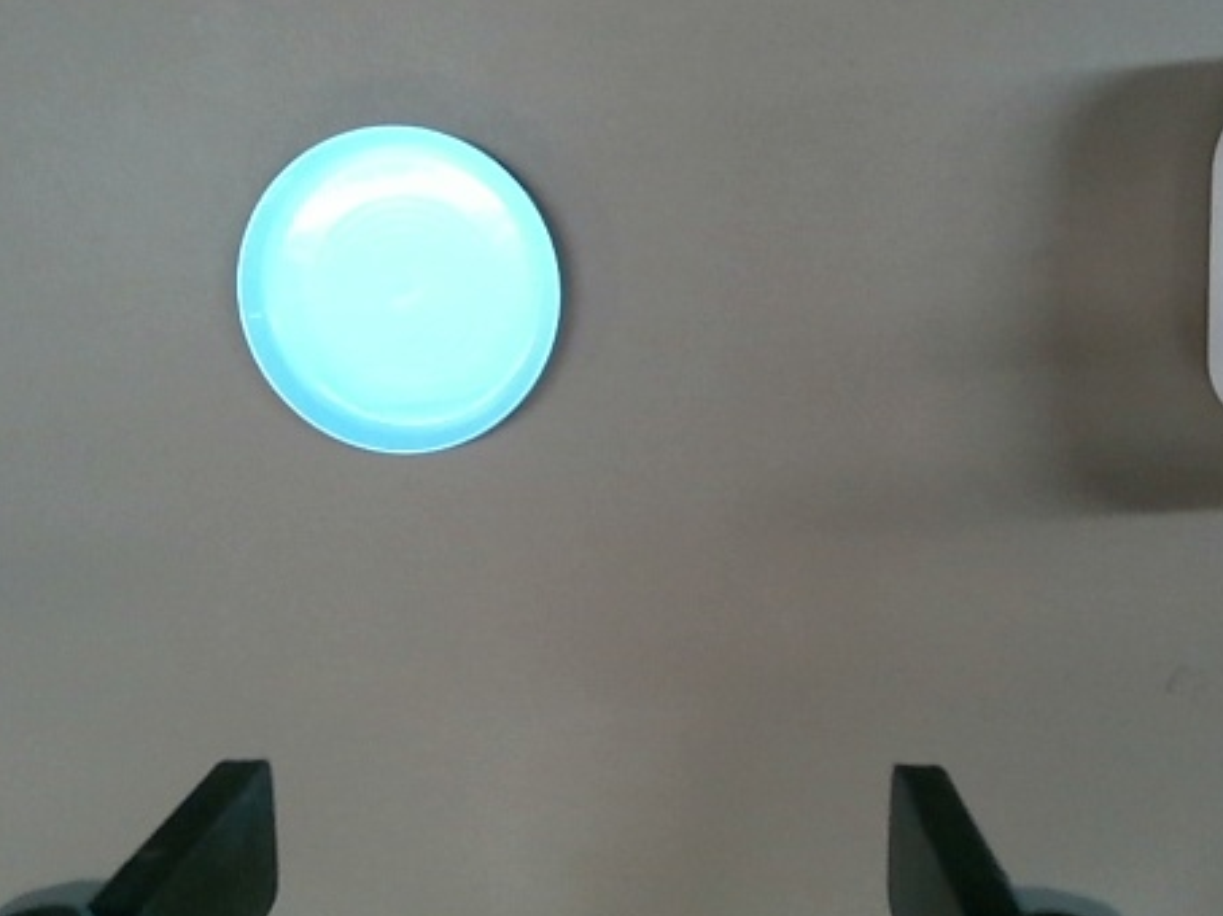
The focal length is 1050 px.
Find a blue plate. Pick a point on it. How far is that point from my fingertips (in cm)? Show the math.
Where the fingertips would meet: at (581, 824), depth ≈ 16.4 cm
Blue plate: at (400, 286), depth ≈ 60.0 cm
Forward = object depth - fingertip depth = 60.0 - 16.4 = 43.6 cm
Right of the fingertips ≈ -13.1 cm
Down from the fingertips ≈ -14.4 cm
Straight-line distance = √(forward² + right² + down²) = √(43.6² + (-13.1)² + (-14.4)²) = 47.7 cm
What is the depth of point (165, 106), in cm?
59.0
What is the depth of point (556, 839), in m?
0.672
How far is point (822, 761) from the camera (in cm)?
65.7
